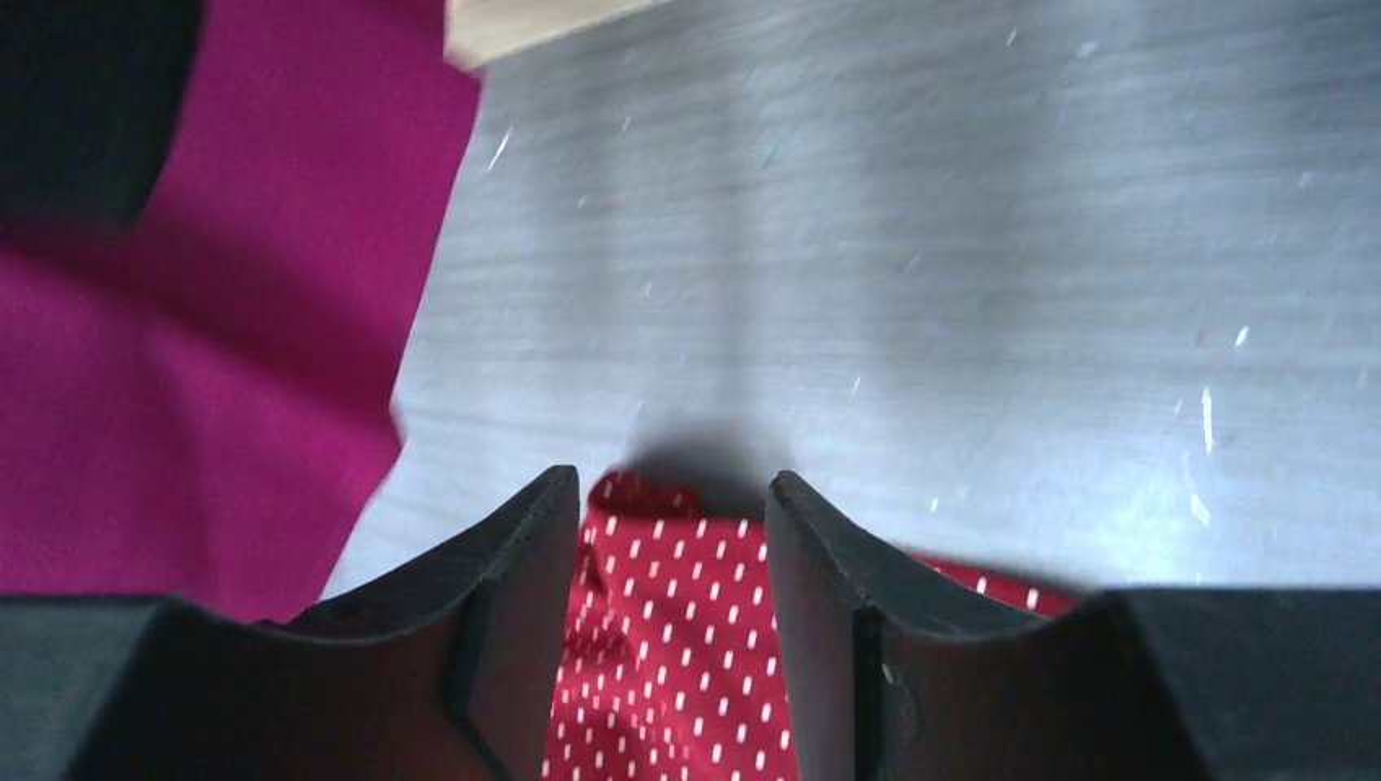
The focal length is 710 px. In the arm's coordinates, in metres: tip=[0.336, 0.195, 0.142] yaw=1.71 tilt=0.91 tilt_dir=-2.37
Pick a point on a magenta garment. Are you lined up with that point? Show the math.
Magenta garment: pixel (204, 340)
Where the gripper would land, going straight down: (896, 394)
Offset right in the image: about -0.076 m
Offset up in the image: about 0.031 m
Image right, in the arm's axes = (cos(yaw), sin(yaw)) = (cos(1.71), sin(1.71)) = (-0.139, 0.990)
Image up, in the arm's axes = (-sin(yaw), cos(yaw)) = (-0.990, -0.139)
Move = offset right * image right + offset up * image up = -0.076 * (-0.139, 0.990) + 0.031 * (-0.990, -0.139) = (-0.020, -0.080) m
Target = tip + move = (0.336, 0.195) + (-0.020, -0.080) = (0.316, 0.115) m
Length of the move = sqrt((-0.020)^2 + (-0.080)^2) = 0.082 m
Lined up (within 0.02 m)? 0.082 >= 0.02, so no
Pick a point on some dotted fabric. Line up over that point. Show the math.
Dotted fabric: pixel (668, 706)
Where the gripper would land, going straight down: (896, 394)
Offset right in the image: about -0.075 m
Offset up in the image: about -0.135 m
Image right, in the arm's axes = (cos(yaw), sin(yaw)) = (cos(1.71), sin(1.71)) = (-0.139, 0.990)
Image up, in the arm's axes = (-sin(yaw), cos(yaw)) = (-0.990, -0.139)
Move = offset right * image right + offset up * image up = -0.075 * (-0.139, 0.990) + (-0.135) * (-0.990, -0.139) = (0.144, -0.055) m
Target = tip + move = (0.336, 0.195) + (0.144, -0.055) = (0.480, 0.140) m
Length of the move = sqrt(0.144^2 + (-0.055)^2) = 0.154 m
Lined up to begin with (within 0.02 m)? 0.154 >= 0.02, so no
